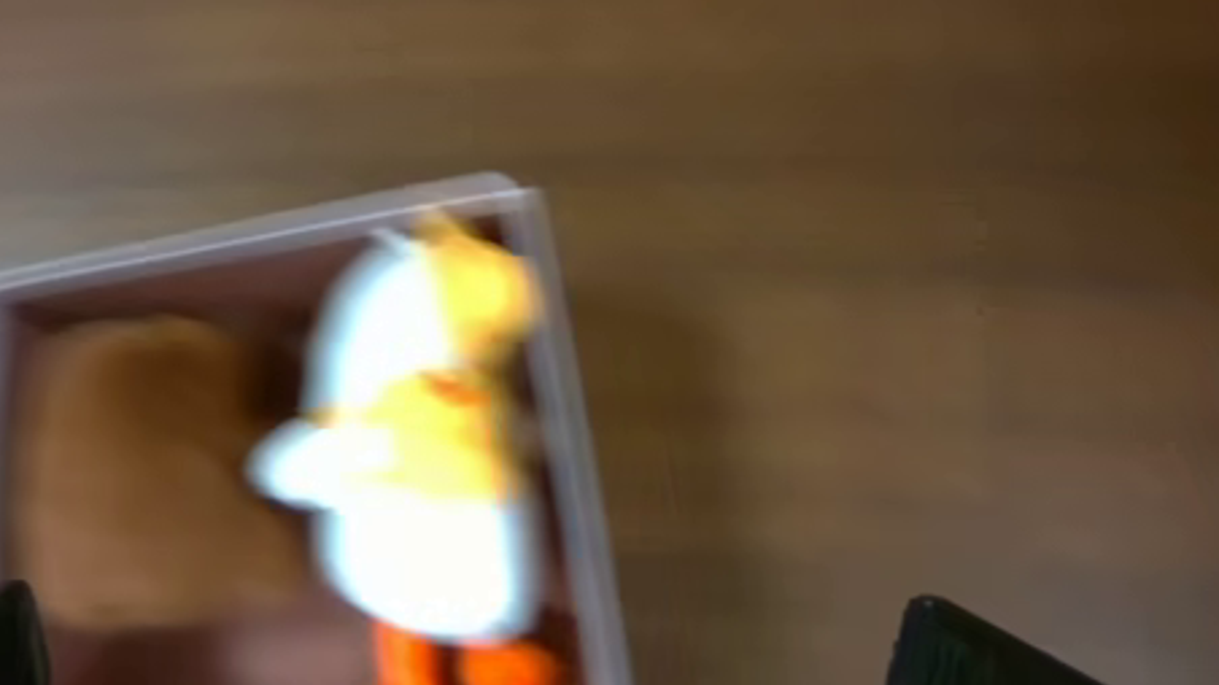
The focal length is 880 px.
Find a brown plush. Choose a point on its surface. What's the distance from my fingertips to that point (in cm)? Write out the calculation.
Where the fingertips would meet: at (481, 628), depth: about 9.5 cm
Brown plush: at (157, 548), depth: about 27.1 cm
Ahead = object depth - fingertip depth = 27.1 - 9.5 = 17.6 cm
Right of the fingertips: about -10.1 cm
Down from the fingertips: about 4.0 cm
Straight-line distance = sqrt(ahead^2 + right^2 + down^2) = sqrt(17.6^2 + (-10.1)^2 + 4.0^2) = 20.7 cm
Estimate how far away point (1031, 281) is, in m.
0.340
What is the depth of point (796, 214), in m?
0.360
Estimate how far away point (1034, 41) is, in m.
0.372
